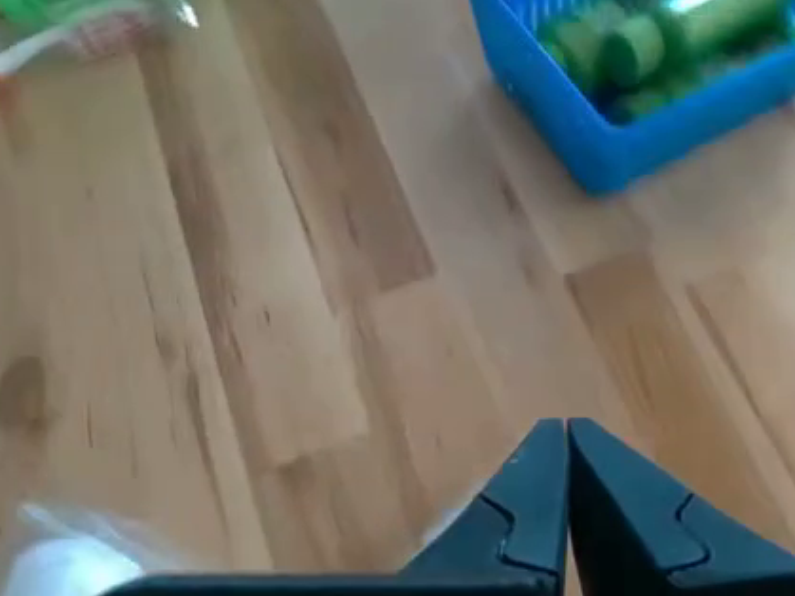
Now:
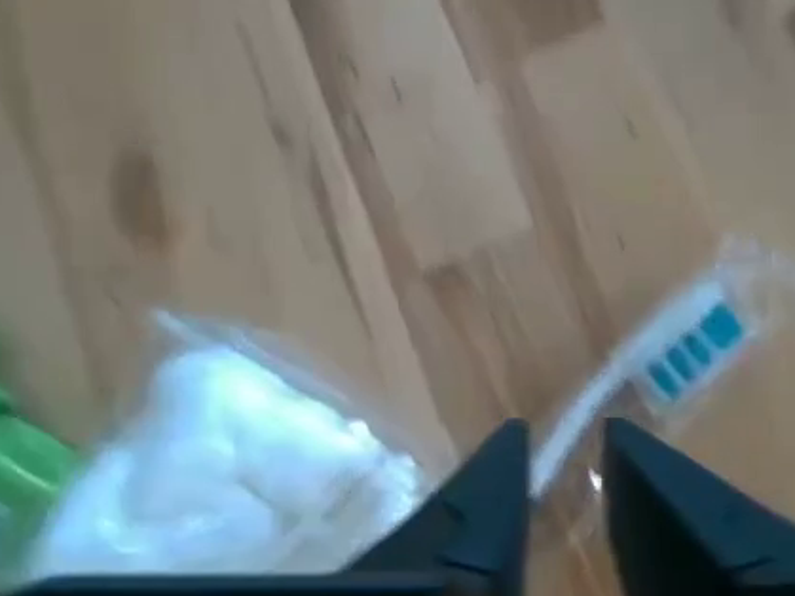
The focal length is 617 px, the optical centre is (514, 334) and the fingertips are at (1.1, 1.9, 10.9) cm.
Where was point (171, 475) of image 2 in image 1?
out of view
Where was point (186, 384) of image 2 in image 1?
[46, 570]
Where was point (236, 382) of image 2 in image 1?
[95, 569]
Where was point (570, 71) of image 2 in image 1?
[407, 310]
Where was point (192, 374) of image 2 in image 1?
[53, 561]
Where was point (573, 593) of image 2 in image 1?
out of view
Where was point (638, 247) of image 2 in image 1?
[452, 445]
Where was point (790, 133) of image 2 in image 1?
[567, 364]
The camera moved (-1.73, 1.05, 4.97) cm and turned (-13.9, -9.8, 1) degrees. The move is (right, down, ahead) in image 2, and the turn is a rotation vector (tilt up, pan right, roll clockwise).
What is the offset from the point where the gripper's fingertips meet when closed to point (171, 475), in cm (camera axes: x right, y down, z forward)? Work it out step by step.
Match in image 1: out of view, so can't triangulate
Estimated depth ≈ 14.1 cm
Right of the camera = (x - centre x) × depth / focal length = (171 - 514) × 14.1 / 617 = -7.8 cm
Down from the camera = (y - centre y) × depth / focal length = (475 - 334) × 14.1 / 617 = 3.2 cm
From the fingertips = (right, down, depth) - fingertips = (-7.8, 3.2, 14.1) - (1.1, 1.9, 10.9) = (-8.9, 1.3, 3.2) cm
Would closing now pinch that exact spot? no
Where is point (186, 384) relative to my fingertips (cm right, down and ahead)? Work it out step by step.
Match in image 1: (46, 570)
Lens distortion: small, but the shift is too small to rely on once the turn is undone
Estimated depth ≈ 15.5 cm
Right of the camera = (x - centre x) × depth / focal length = (186 - 514) × 15.5 / 617 = -8.2 cm
Down from the camera = (y - centre y) × depth / focal length = (384 - 334) × 15.5 / 617 = 1.3 cm
From the fingertips = (right, down, depth) - fingertips = (-8.2, 1.3, 15.5) - (1.1, 1.9, 10.9) = (-9.3, -0.6, 4.6) cm
Would closing now pinch that exact spot? no
